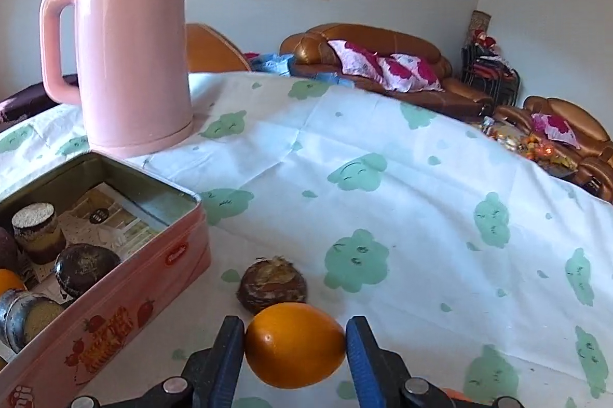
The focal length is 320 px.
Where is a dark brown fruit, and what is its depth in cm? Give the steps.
Position in the image: (272, 286)
Edge pixels: (237, 291), (302, 275)
Apparent size = √((302 − 237)² + (291 − 275)²) = 67 px
Actual size ≈ 3.8 cm
Depth = focal length × actual size / apparent size = 320 × 3.8 / 67 = 18.1 cm
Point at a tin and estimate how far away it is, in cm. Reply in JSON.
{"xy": [165, 258], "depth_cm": 16.1}
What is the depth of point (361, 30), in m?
2.331
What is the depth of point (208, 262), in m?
0.203
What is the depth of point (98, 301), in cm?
12.8
